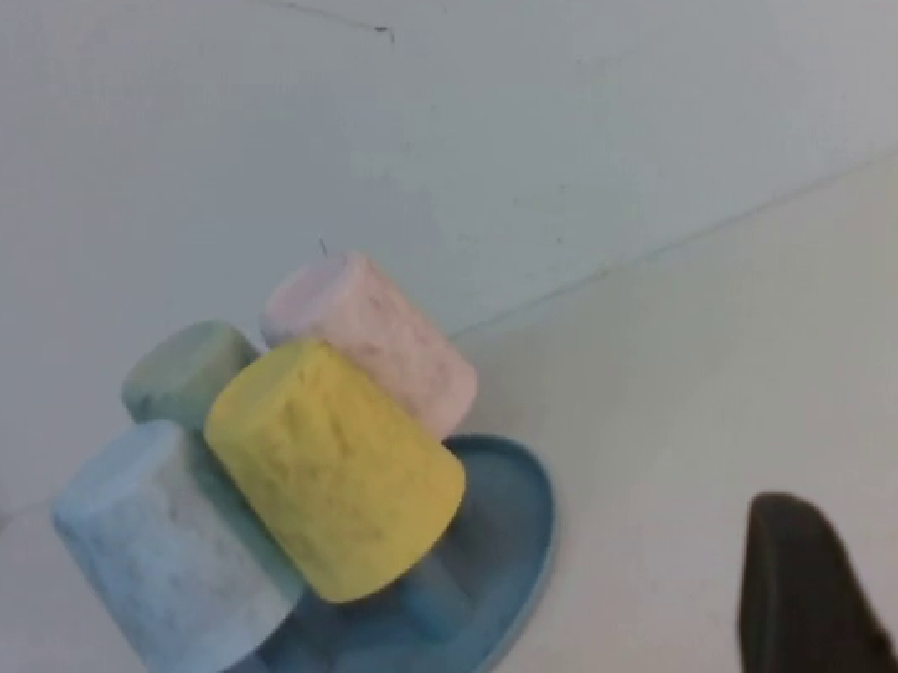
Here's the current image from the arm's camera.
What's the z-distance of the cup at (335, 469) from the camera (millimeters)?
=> Its depth is about 377 millimeters.
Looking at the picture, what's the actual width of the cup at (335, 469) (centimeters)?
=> I'd say 6.8 centimeters.
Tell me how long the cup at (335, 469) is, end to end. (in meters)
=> I'd put the cup at (335, 469) at 0.102 meters.
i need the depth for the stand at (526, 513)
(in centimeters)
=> Estimated at 47.0 centimeters.
